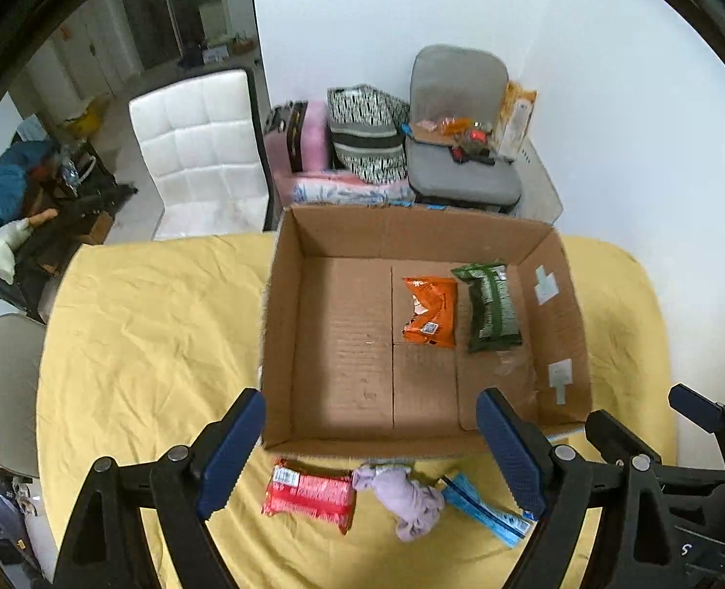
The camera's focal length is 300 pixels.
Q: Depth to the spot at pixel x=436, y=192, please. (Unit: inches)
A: 34.6
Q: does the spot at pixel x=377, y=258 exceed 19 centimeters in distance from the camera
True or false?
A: True
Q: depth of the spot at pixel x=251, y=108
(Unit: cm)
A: 57.3
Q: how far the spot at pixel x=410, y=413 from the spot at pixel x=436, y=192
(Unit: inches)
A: 29.4
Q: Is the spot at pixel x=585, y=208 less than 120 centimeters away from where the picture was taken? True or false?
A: True
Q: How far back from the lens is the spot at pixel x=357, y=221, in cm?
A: 32.5
